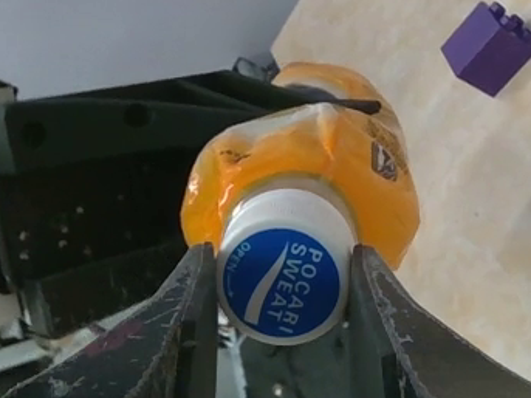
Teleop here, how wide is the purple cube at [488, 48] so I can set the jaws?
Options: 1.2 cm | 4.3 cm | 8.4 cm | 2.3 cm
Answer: 4.3 cm
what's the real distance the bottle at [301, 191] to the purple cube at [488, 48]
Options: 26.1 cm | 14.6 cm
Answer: 26.1 cm
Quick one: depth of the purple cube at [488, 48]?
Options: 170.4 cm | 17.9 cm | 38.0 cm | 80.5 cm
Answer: 38.0 cm
